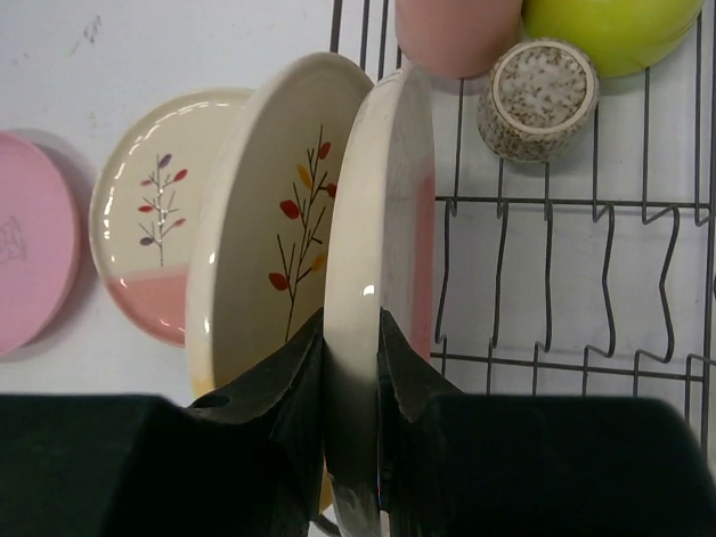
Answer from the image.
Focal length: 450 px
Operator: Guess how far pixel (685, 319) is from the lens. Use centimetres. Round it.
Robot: 29
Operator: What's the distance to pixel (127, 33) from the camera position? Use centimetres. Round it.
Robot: 40
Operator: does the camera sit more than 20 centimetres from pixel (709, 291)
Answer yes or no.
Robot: Yes
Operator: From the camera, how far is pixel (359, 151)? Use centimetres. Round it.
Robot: 13
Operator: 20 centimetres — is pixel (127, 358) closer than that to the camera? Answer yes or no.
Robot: No
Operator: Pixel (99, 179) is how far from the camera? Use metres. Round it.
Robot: 0.38
